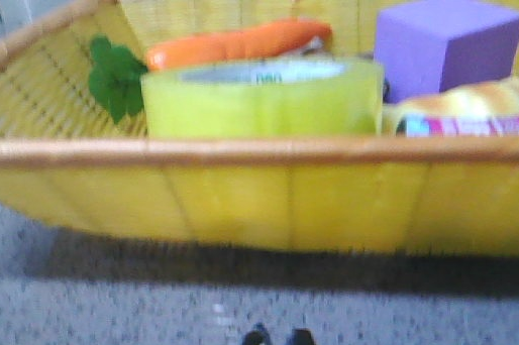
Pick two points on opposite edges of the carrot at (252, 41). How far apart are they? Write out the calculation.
Actual span ≈ 14.5 cm
Opposite edges: (145, 61), (330, 28)
Span in pixels = √((330 - 145)² + (61 - 28)²) = 188 px
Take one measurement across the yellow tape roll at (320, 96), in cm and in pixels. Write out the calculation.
Actual span ≈ 10.5 cm
Opposite edges: (145, 101), (381, 94)
Span in pixels = √((381 - 145)² + (101 - 94)²) = 236 px
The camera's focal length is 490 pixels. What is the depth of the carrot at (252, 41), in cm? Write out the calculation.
Depth = focal length · actual span / span in pixels = 490 · 14.5 / 188 = 37.8 cm
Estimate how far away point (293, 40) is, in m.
0.365
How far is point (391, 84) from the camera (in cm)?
32.2
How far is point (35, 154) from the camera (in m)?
0.169
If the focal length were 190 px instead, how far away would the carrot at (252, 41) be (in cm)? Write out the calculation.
Depth = focal length · actual span / span in pixels = 190 · 14.5 / 188 = 14.7 cm
